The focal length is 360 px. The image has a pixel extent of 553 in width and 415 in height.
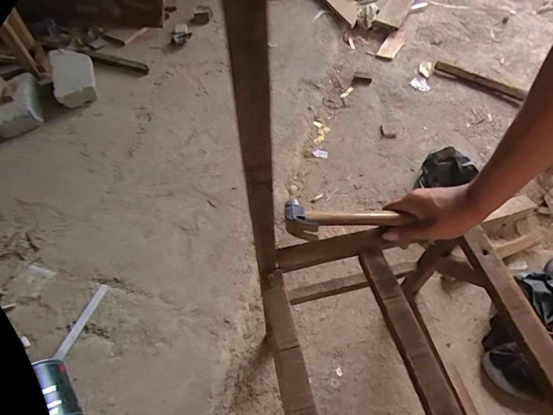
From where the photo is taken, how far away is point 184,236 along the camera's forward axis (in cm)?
88.9

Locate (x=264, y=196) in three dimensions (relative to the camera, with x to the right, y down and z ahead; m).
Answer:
(-0.011, -0.010, 0.340)

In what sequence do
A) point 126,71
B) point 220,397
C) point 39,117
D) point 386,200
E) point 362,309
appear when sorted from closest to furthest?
point 220,397 < point 362,309 < point 386,200 < point 39,117 < point 126,71

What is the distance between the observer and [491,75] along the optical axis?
4.160 feet

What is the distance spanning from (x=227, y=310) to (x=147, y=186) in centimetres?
42.3

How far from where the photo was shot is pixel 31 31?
1.343 meters

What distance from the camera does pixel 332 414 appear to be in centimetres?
70.6

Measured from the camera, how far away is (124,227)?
0.907m

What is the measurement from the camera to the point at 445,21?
146.0 cm

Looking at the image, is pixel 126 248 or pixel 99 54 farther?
pixel 99 54

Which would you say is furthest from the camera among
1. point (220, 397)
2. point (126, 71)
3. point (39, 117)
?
point (126, 71)

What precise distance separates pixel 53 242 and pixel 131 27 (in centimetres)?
99.6

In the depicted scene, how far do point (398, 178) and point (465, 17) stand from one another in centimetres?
93.2

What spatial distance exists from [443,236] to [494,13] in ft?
4.921

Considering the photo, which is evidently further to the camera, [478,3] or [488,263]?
[478,3]

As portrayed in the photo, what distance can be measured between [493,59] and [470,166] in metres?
0.637

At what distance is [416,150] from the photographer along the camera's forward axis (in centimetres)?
107.6

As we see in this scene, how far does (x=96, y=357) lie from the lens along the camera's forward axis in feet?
2.431

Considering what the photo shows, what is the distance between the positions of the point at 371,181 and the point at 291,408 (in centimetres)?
74.3

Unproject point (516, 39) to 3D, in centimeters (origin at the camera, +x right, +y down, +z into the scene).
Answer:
(92.2, -64.8, 138.8)

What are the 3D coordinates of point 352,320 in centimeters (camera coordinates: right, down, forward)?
(16.9, 25.1, 79.8)

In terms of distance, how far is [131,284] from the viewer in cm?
82.0

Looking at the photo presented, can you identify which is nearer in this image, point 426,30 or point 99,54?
point 99,54
